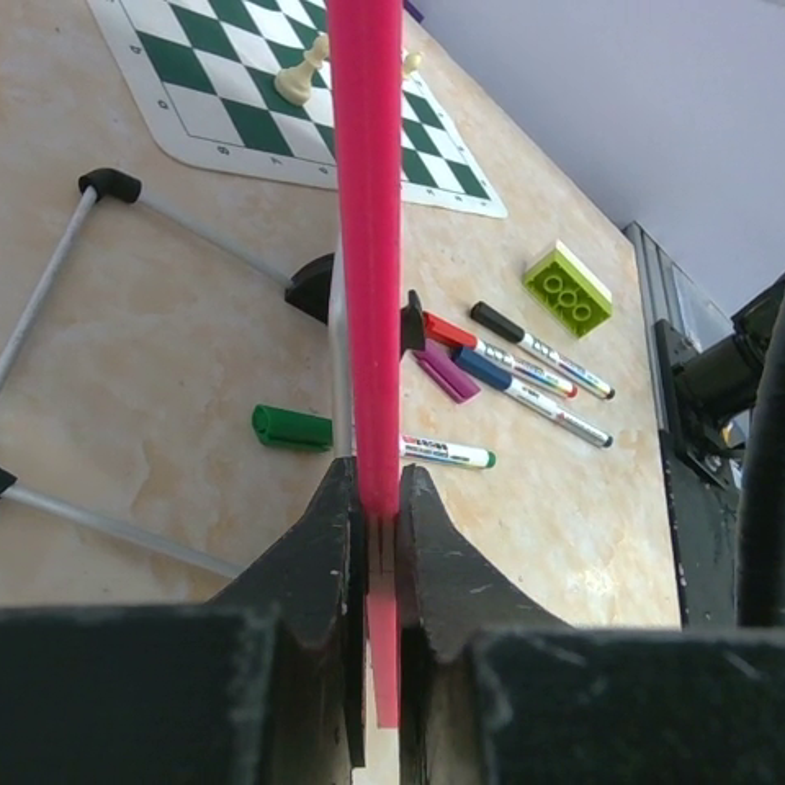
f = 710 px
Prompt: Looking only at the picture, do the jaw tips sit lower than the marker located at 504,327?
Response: Yes.

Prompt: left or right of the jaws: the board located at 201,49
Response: The board located at 201,49? left.

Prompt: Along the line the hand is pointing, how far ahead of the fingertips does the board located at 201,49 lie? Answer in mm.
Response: Still 330 mm.

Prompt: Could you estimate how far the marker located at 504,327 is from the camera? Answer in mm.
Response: 455 mm, roughly.

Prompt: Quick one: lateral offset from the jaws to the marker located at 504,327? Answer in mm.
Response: From here, 80 mm right.

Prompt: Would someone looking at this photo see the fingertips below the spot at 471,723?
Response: No.

